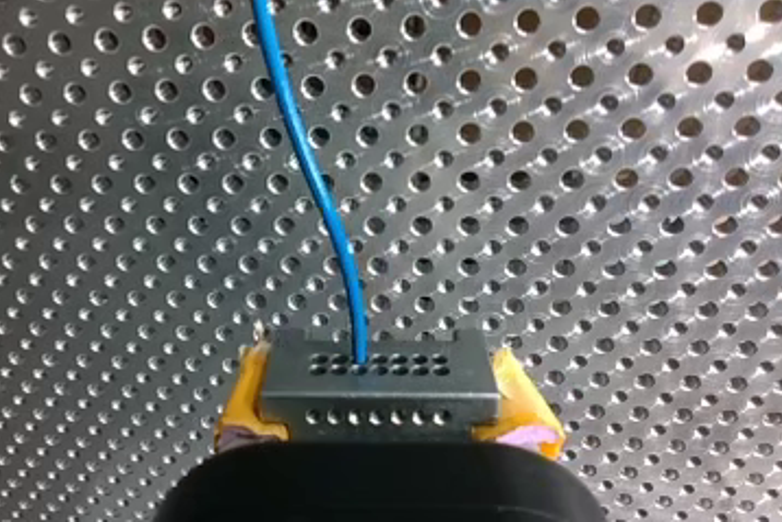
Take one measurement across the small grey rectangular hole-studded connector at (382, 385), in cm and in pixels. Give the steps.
Physical size ≈ 4.0 cm
Opposite edges: (263, 385), (494, 385)
Apparent size = 494 - 263 = 231 px
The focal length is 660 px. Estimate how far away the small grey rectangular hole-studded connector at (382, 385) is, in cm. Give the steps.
Distance from the camera = focal length · physical size / apparent size = 660 · 4.0 / 231 = 11.4 cm
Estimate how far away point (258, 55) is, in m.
0.252
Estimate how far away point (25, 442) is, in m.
0.391
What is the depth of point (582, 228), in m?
0.271
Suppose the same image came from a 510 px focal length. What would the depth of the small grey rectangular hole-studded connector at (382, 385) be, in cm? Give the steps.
Distance from the camera = focal length · physical size / apparent size = 510 · 4.0 / 231 = 8.8 cm
